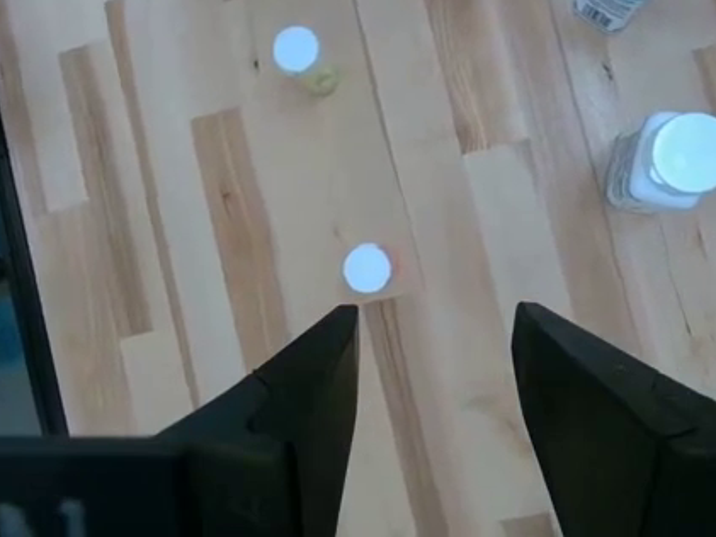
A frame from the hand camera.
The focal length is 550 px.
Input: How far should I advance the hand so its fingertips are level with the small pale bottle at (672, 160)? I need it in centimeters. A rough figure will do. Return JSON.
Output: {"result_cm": 17}
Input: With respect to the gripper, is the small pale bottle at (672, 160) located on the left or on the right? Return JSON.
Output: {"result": "right"}
